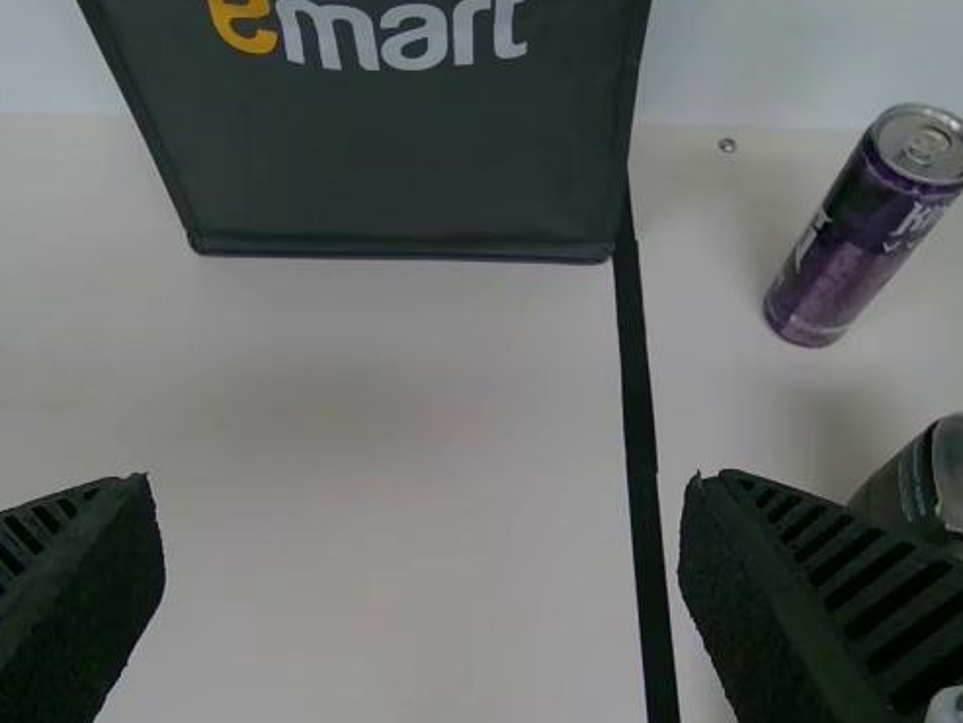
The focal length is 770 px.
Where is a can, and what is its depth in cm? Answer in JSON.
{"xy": [915, 161], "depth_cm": 37.8}
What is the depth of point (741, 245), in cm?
54.3
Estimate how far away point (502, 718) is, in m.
0.408
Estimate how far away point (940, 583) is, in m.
0.081
